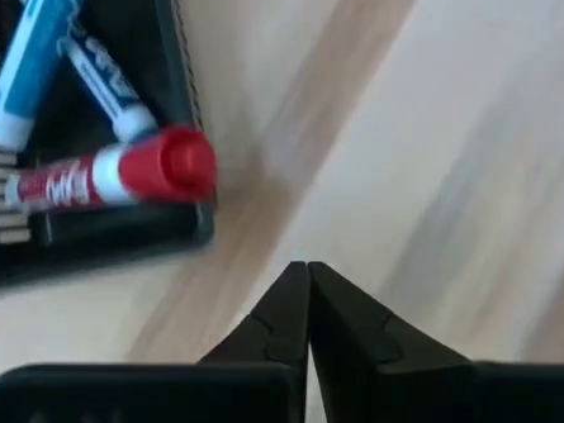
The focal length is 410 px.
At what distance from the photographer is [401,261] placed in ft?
0.52

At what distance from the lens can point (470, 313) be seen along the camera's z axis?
6.08 inches

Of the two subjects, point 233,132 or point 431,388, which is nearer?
point 431,388

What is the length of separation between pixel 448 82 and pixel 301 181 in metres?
0.07

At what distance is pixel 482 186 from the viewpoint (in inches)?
6.07

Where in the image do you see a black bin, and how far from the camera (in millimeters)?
(43, 220), 181 millimeters

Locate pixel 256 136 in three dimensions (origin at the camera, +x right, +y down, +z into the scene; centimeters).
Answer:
(-1.1, -3.1, 16.9)

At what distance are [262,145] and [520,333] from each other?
4.76 inches

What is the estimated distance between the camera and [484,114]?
15.4 cm

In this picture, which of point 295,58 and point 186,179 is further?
point 295,58

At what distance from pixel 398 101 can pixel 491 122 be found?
3.5cm

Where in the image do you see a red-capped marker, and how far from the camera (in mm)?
(112, 175), 111 mm

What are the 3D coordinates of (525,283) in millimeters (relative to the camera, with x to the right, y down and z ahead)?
(89, 26, 151)

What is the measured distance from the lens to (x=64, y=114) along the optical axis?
0.596ft

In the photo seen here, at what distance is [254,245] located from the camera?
0.17m

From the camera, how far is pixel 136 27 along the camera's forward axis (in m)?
0.18

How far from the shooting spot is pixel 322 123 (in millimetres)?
165

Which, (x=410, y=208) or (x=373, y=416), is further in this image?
(x=410, y=208)

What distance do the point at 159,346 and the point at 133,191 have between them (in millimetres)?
95
